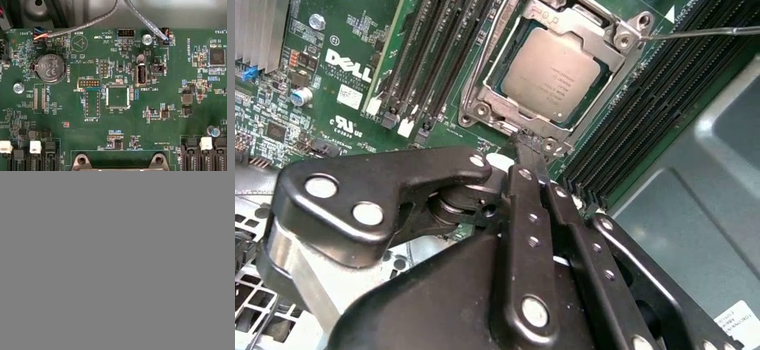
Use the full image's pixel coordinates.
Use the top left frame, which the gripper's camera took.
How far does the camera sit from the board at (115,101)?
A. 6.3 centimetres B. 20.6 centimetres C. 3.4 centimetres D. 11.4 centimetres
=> B
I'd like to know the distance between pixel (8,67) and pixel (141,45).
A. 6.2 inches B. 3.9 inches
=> B
